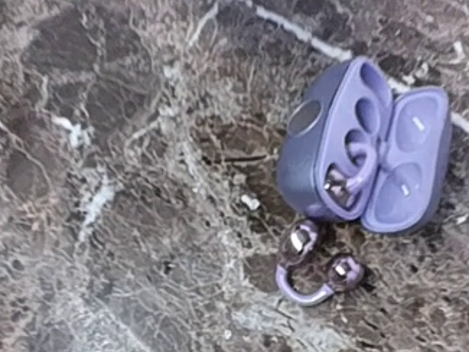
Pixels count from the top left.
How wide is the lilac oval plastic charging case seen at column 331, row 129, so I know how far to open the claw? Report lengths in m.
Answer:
about 0.057 m
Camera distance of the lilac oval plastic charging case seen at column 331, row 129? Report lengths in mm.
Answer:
about 158 mm
